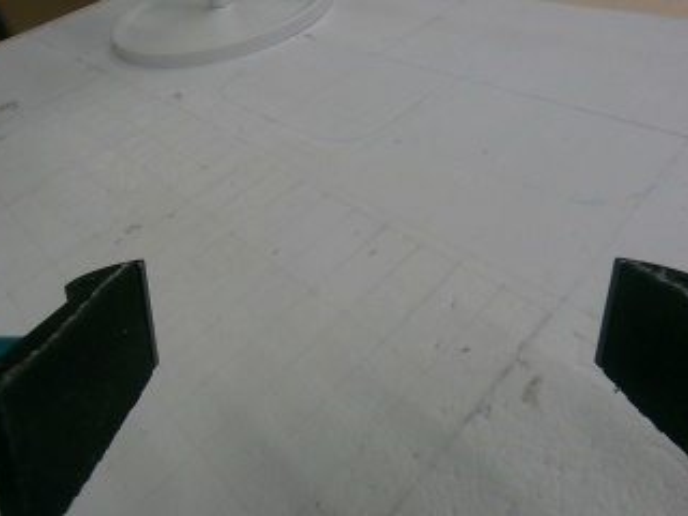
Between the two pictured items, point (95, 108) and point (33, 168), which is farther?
point (95, 108)

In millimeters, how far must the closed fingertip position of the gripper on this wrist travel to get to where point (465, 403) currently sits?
69

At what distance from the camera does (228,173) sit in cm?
26.2

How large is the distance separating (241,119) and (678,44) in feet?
0.899

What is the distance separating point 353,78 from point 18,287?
236mm

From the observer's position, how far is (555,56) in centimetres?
30.2

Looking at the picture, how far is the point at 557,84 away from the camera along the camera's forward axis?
278 millimetres

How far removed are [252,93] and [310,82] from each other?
0.041m

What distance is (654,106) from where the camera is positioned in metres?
0.251

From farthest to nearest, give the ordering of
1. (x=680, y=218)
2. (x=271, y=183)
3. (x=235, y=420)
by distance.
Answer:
1. (x=271, y=183)
2. (x=680, y=218)
3. (x=235, y=420)

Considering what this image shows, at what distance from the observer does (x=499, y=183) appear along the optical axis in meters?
0.226

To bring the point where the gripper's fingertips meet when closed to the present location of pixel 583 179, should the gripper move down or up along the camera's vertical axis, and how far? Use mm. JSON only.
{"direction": "up", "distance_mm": 43}

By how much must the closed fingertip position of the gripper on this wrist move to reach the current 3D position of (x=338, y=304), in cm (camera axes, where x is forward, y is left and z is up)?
(7.6, 0.6, -1.2)

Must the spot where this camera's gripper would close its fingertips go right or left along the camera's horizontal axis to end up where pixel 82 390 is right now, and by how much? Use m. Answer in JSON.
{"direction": "left", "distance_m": 0.043}

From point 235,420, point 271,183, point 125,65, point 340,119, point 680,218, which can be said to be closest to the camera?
point 235,420

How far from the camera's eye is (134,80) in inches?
14.55

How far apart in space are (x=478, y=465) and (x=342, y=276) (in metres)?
0.089

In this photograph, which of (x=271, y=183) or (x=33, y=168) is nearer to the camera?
(x=271, y=183)

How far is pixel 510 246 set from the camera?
0.198 metres

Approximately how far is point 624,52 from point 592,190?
139 millimetres

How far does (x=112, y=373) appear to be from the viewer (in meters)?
0.075

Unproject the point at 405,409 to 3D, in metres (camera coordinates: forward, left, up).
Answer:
(0.156, -0.020, -0.050)

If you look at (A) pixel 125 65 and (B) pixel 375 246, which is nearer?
(B) pixel 375 246

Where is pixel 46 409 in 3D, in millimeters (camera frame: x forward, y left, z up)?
(59, 39, -20)

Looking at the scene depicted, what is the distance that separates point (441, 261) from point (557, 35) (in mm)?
223

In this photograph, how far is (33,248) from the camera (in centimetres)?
23.9

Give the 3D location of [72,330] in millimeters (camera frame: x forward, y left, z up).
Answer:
(65, 39, -10)
